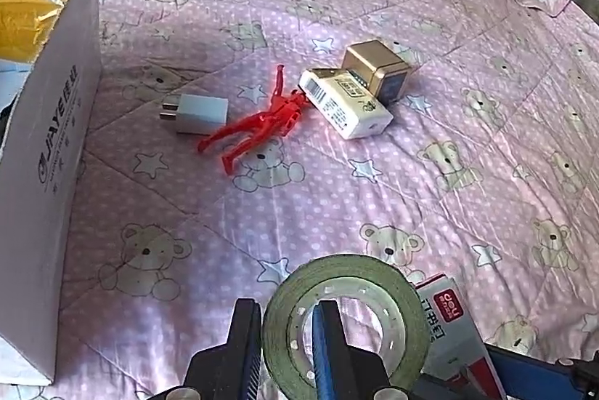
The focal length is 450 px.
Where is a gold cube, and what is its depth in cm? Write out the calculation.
Location: (376, 68)
Endpoints: (352, 43), (402, 90)
Span in the image = √((402 − 352)² + (90 − 43)²) = 69 px
Actual span ≈ 6.7 cm
Depth = focal length × actual span ÷ span in the image = 450 × 6.7 ÷ 69 = 43.7 cm
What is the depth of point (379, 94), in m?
0.417
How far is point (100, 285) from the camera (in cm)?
27.3
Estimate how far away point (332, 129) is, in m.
0.402
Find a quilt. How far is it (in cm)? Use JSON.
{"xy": [539, 170], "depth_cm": 42.8}
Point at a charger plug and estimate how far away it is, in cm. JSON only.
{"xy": [198, 116], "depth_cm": 35.9}
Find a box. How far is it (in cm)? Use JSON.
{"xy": [53, 170], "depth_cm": 25.2}
